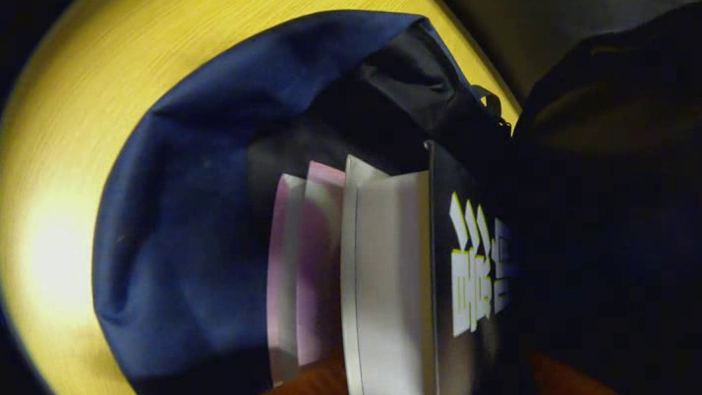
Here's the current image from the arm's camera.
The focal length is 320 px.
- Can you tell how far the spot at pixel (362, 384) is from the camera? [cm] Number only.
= 7.4
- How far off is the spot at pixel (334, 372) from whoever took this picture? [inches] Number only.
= 4.3
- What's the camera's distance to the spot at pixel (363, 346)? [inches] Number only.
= 3.0
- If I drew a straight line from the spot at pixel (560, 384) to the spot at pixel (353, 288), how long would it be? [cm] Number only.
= 8.3
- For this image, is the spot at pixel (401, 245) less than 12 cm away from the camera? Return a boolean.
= true
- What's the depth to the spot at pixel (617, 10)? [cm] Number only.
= 13.6
